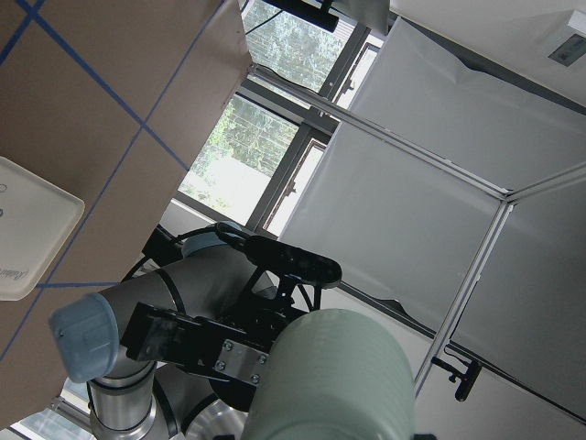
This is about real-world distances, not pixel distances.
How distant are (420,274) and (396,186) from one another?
21.86 inches

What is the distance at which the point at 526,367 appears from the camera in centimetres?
253.9

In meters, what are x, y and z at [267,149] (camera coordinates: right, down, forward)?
(-0.165, -0.469, 2.774)

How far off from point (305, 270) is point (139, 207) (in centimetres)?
86.7

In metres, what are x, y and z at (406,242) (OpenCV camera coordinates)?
(0.690, 0.126, 2.595)

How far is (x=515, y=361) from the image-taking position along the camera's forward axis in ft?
8.336

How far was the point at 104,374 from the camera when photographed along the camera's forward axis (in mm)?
420

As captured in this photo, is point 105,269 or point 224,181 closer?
point 105,269

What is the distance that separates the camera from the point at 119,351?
419mm

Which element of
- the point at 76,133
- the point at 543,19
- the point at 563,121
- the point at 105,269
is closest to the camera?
the point at 76,133

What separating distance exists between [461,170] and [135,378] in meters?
1.097

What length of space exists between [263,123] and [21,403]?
211.4cm

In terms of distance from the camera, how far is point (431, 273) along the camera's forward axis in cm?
257.4

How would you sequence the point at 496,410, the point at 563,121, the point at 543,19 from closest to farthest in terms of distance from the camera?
the point at 543,19, the point at 496,410, the point at 563,121

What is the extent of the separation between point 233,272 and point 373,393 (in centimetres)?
32.7

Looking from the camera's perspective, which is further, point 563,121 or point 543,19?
point 563,121

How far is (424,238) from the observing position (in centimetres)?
259.5

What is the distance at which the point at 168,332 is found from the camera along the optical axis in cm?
25.3

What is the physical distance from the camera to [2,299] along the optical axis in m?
0.756

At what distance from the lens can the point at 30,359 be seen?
0.981 meters

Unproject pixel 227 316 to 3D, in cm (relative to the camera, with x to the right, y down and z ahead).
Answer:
(-5.8, 8.3, 37.3)

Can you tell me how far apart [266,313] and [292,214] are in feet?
7.442

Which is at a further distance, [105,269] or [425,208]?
[425,208]
